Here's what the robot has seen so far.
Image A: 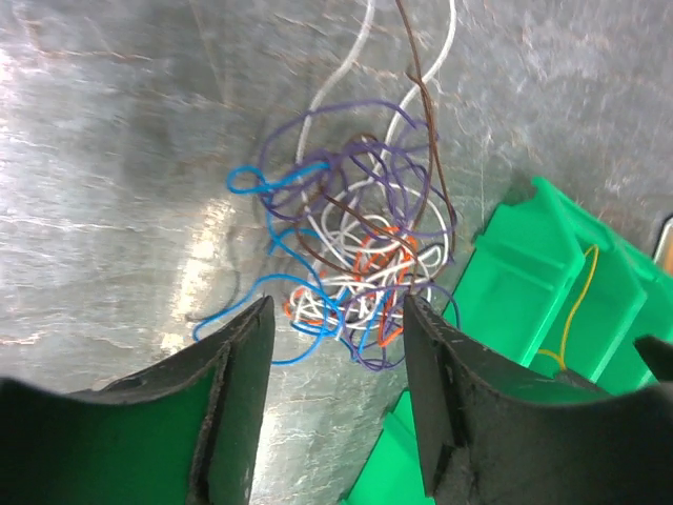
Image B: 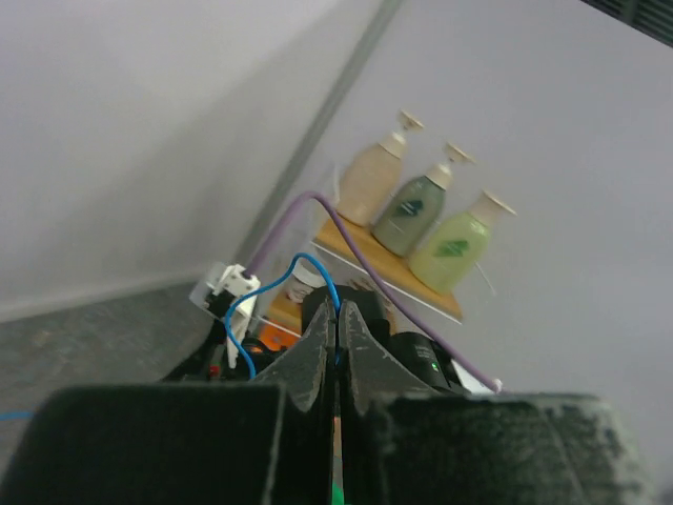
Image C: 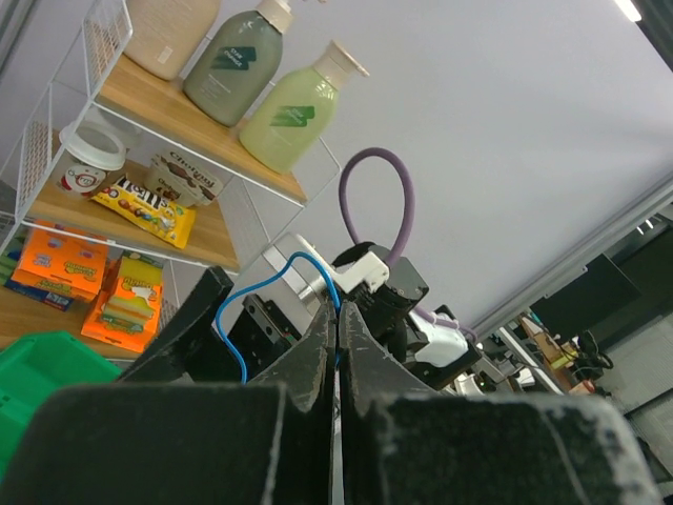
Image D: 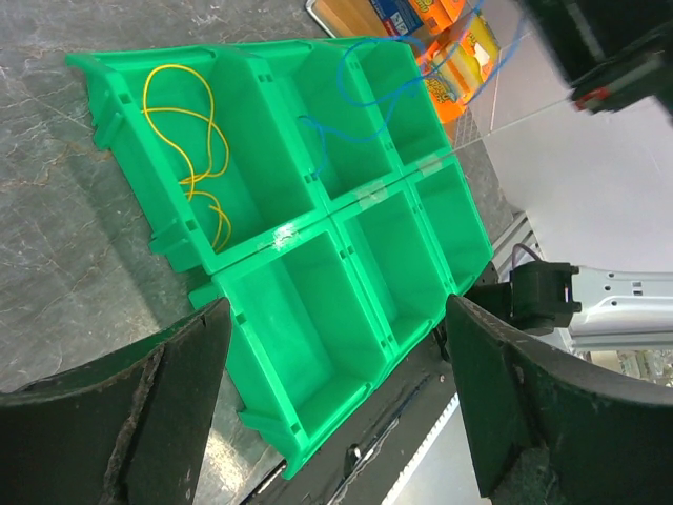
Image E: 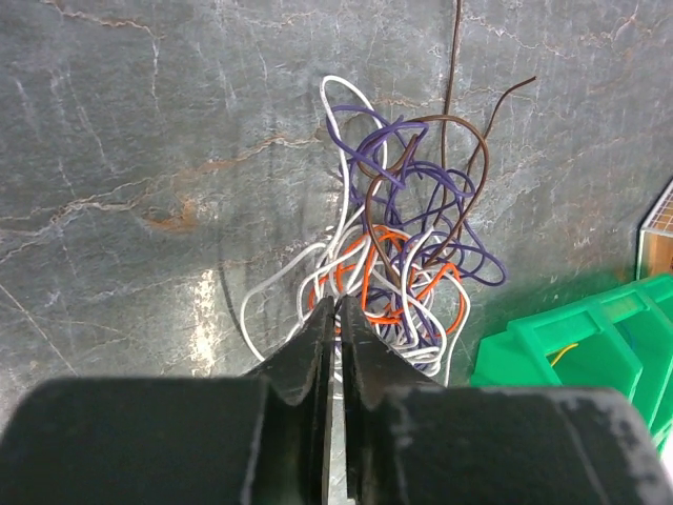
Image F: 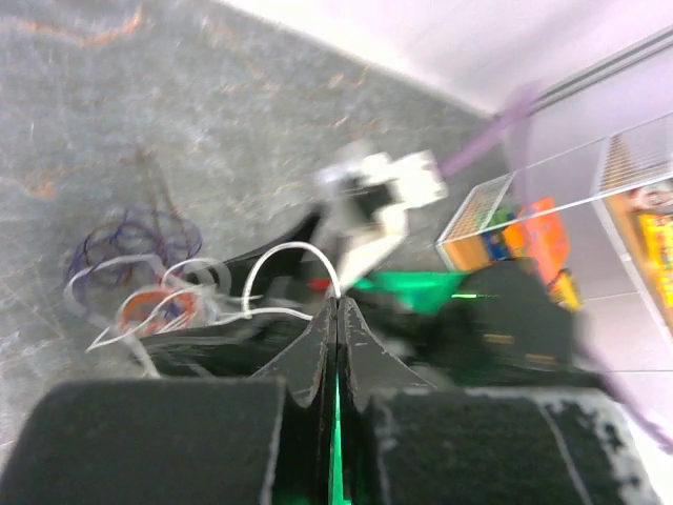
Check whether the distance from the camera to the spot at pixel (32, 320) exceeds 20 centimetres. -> Yes
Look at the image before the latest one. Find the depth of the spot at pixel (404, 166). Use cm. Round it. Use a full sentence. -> In camera coordinates, the spot at pixel (404, 166) has a depth of 20 centimetres.
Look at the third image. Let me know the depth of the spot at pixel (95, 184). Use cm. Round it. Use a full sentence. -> The estimated depth of the spot at pixel (95, 184) from the camera is 50 centimetres.
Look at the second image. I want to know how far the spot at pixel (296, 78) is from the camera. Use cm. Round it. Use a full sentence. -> The depth at the spot at pixel (296, 78) is 85 centimetres.
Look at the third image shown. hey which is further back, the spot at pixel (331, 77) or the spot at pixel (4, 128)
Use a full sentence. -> From the camera's viewpoint, the farther of the spot at pixel (331, 77) and the spot at pixel (4, 128) is the spot at pixel (4, 128).
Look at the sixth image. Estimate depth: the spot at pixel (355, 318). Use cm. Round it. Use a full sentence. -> The spot at pixel (355, 318) has a depth from the camera of 13 centimetres.
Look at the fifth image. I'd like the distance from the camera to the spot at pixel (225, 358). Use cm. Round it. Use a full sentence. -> The camera sees the spot at pixel (225, 358) at a depth of 18 centimetres.
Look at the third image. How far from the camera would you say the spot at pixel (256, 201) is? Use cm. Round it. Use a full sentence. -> In camera coordinates, the spot at pixel (256, 201) has a depth of 76 centimetres.
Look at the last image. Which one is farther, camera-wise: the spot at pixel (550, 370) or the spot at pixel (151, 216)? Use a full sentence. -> Of the spot at pixel (550, 370) and the spot at pixel (151, 216), the more remote from the camera is the spot at pixel (151, 216).
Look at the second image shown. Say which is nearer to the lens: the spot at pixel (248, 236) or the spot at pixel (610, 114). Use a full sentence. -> Of the spot at pixel (248, 236) and the spot at pixel (610, 114), nearest the camera position is the spot at pixel (610, 114).
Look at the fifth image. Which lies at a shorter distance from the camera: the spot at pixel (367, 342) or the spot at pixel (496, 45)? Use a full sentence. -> Between the spot at pixel (367, 342) and the spot at pixel (496, 45), the one closer to the camera is the spot at pixel (367, 342).
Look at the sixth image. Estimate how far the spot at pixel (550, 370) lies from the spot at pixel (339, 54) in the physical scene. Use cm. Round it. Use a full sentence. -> The straight-line distance between the spot at pixel (339, 54) and the spot at pixel (550, 370) is 57 centimetres.
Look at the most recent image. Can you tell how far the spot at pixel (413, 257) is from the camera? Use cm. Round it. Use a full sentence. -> In camera coordinates, the spot at pixel (413, 257) has a depth of 62 centimetres.
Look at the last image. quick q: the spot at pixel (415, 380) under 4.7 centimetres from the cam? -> No
